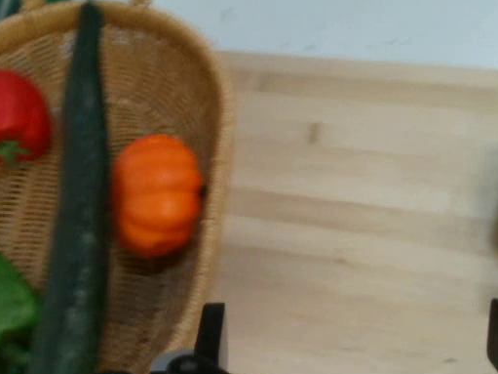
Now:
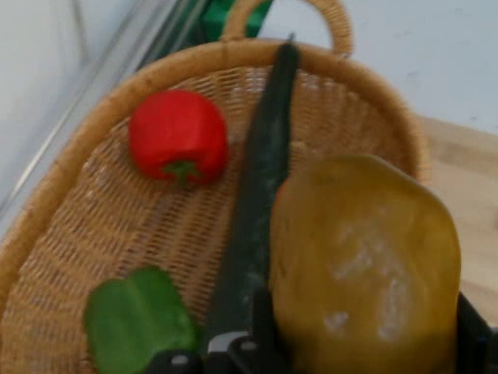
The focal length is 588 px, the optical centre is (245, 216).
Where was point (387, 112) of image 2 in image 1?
[193, 54]
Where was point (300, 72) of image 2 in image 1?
[107, 30]
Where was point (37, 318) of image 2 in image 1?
out of view
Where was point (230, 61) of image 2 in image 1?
[37, 30]
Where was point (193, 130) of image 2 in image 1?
[5, 107]
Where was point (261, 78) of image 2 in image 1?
[72, 42]
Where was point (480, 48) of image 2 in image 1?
out of view
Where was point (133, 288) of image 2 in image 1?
out of view
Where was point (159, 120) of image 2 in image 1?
out of view
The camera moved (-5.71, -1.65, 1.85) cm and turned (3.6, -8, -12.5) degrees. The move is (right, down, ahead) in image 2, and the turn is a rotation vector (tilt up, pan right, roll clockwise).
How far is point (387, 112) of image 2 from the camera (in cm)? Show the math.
Match in image 1: (193, 54)
Lens distortion: small
Without the rotation = (193, 54) rotated by (-3.6, 8, 12.5) degrees = (307, 94)
Parallax in x = 307 - 387 = -80 px
Pixels from centre = 307 - 245 = 62 px
Depth = (focal length * move right - pixels from centre * move ahead) / parallax = (588 * (-5.71) - 62 * 1.85) / (-80) = (-3357.48 - 114.7) / (-80) = -3472.18 / (-80) = 43.4 cm
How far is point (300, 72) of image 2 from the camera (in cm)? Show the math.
Match in image 1: (107, 30)
Lens distortion: small
Without the rotation = (107, 30) rotated by (-3.6, 8, 12.5) degrees = (230, 57)
Parallax in x = 230 - 300 = -70 px
Pixels from centre = 230 - 245 = -15 px
Depth = (focal length * move right - pixels from centre * move ahead) / parallax = (588 * (-5.71) - (-15) * 1.85) / (-70) = (-3357.48 - (-27.75)) / (-70) = -3329.73 / (-70) = 47.6 cm
